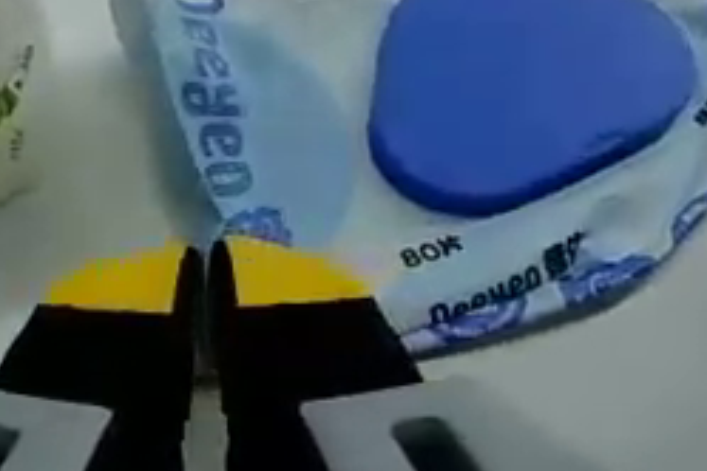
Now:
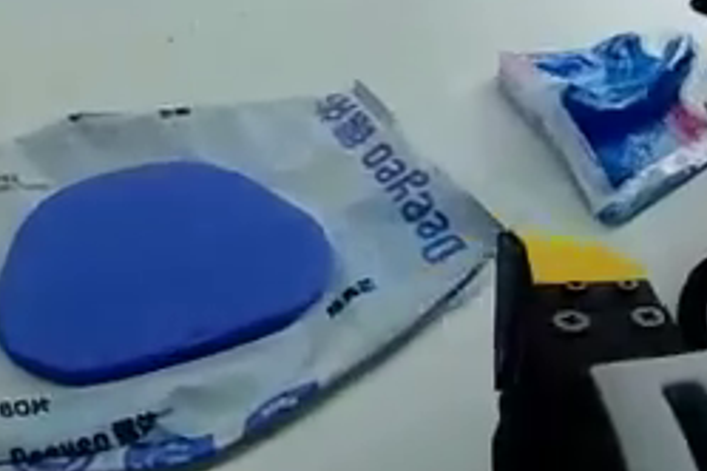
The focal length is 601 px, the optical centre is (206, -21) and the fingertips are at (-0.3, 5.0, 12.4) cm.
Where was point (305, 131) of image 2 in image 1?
out of view
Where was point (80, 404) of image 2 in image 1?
[500, 235]
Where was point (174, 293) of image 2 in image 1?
[575, 91]
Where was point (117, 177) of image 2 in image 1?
out of view
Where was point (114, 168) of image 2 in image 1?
out of view
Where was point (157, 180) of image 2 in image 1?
out of view
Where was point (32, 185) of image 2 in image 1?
out of view
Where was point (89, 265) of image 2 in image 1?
[478, 64]
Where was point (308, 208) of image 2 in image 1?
[662, 7]
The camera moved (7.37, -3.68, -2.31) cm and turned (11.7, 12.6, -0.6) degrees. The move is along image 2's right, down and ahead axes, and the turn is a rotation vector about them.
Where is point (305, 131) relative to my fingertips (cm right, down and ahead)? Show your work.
Match in image 1: out of view, so can't triangulate
Depth ~ 23.1 cm
Right of the camera ~ 3.9 cm
Down from the camera ~ 6.0 cm
From the fingertips = (right, down, depth) - fingertips = (3.9, 6.0, 23.1) - (-0.3, 5.0, 12.4) = (4.2, 1.0, 10.7) cm
Between the fingers? no
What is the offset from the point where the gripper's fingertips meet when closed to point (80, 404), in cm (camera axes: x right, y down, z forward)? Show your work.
Match in image 1: (500, 235)
Lens distortion: too large to triangulate
Depth ~ 13.4 cm
Right of the camera ~ -3.5 cm
Down from the camera ~ 11.8 cm
From the fingertips = (right, down, depth) - fingertips = (-3.5, 11.8, 13.4) - (-0.3, 5.0, 12.4) = (-3.2, 6.8, 1.0) cm
Between the fingers? no
